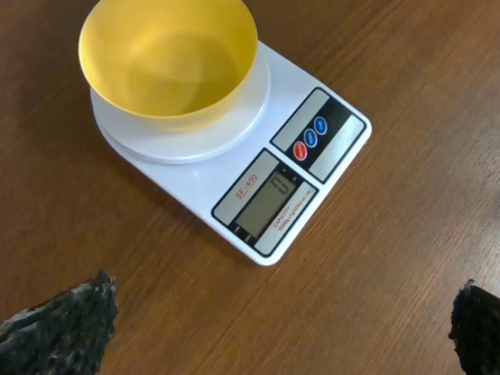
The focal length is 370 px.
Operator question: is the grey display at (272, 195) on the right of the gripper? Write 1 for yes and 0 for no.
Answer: 0
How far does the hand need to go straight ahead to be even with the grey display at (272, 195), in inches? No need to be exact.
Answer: about 7 inches
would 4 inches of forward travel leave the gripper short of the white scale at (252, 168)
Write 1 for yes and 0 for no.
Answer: 1
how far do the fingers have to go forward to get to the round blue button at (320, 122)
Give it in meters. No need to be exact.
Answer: about 0.22 meters
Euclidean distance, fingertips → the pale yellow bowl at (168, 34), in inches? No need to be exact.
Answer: about 11 inches
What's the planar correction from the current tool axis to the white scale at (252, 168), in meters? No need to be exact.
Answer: left by 0.03 meters / down by 0.05 meters
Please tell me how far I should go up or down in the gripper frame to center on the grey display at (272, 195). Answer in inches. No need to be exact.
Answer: down by 3 inches
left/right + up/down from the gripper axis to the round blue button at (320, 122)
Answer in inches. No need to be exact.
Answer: right by 1 inch; down by 1 inch
